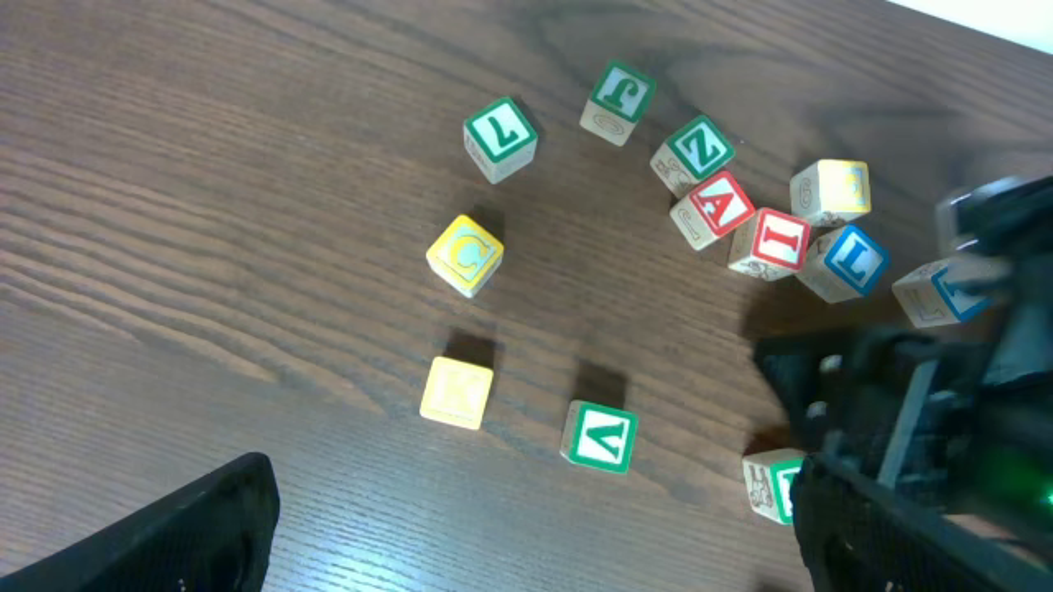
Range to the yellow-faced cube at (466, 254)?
27 centimeters.
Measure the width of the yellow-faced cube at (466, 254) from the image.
3 centimeters.
